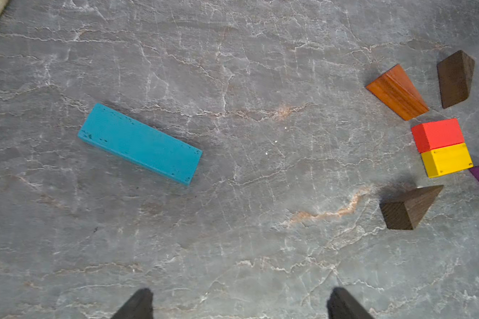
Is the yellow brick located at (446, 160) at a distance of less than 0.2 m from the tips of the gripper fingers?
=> Nope
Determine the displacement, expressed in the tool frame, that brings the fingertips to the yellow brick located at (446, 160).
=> Right by 0.241 m; down by 0.032 m; forward by 0.186 m
